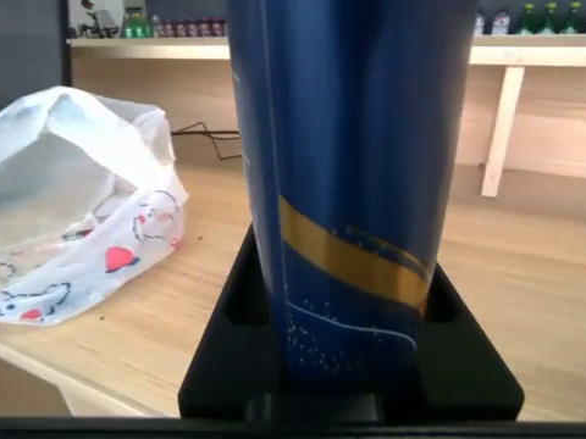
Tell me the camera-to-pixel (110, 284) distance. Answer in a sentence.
Looking through the camera, pixel (110, 284) is about 35.6 cm away.
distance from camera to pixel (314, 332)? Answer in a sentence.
The range from the camera to pixel (314, 332) is 6.2 cm.
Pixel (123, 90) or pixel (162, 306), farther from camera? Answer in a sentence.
Of pixel (123, 90) and pixel (162, 306), the more remote from the camera is pixel (123, 90).
